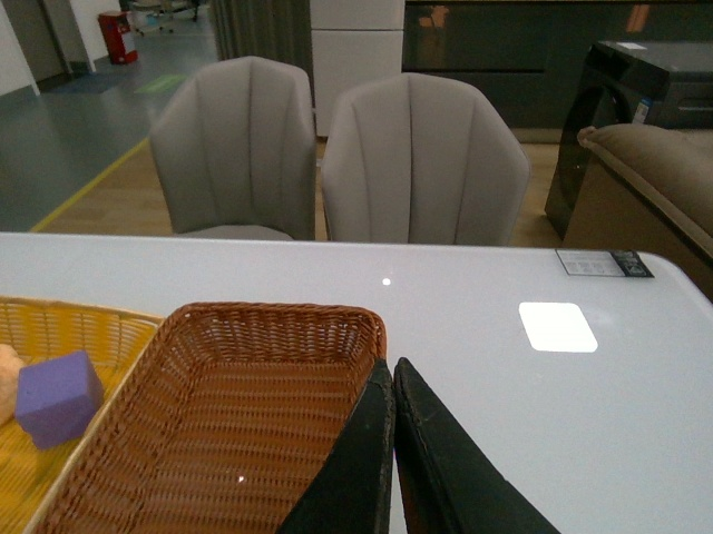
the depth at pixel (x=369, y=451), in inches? 2.7in
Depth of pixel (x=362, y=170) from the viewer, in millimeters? 984mm
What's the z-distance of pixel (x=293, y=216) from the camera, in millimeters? 1189mm
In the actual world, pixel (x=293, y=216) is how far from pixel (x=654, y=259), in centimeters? 81.7cm
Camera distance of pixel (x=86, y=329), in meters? 0.514m
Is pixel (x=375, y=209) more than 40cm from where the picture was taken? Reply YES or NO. YES
